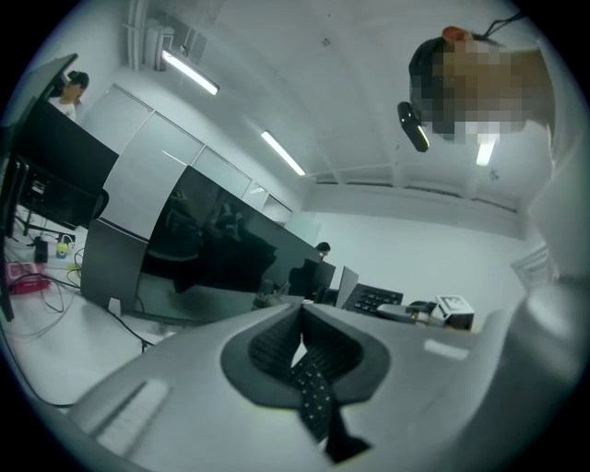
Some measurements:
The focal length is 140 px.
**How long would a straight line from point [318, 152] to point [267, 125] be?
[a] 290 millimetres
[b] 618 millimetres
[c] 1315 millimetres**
c

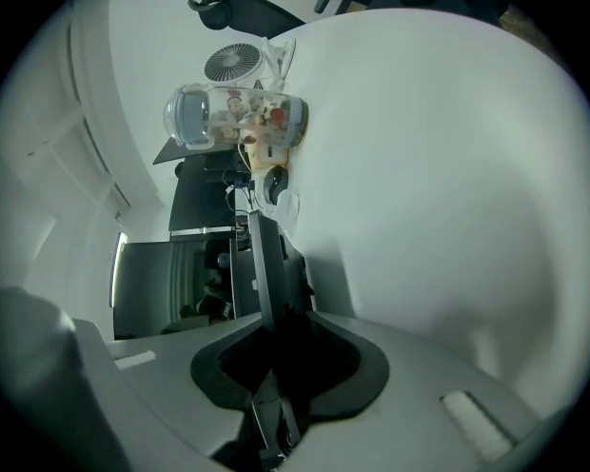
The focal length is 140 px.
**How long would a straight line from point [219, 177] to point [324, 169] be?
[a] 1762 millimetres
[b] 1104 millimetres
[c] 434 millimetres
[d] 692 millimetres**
d

